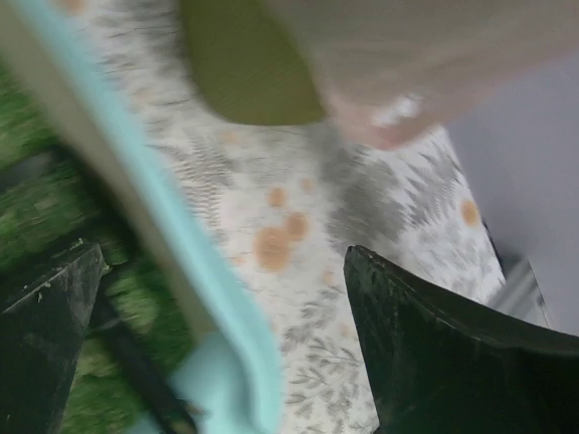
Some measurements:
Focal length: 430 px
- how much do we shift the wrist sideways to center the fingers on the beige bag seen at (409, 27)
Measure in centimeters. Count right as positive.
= +10.3
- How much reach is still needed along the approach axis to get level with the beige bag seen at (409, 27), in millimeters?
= 146
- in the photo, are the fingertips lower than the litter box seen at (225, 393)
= no
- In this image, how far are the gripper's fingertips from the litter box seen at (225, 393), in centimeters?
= 16.2
